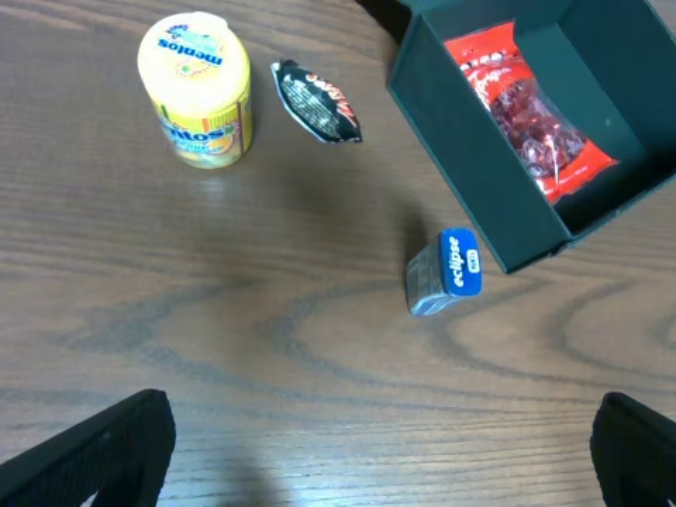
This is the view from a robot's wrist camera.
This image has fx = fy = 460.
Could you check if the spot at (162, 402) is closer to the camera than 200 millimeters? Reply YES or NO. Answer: YES
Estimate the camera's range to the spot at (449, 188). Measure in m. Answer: 0.350 meters
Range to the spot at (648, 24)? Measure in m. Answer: 0.349 meters
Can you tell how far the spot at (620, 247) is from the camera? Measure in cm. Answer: 36.2 centimeters
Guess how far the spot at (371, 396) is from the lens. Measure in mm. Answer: 301 millimeters
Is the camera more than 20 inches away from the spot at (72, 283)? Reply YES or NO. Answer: NO
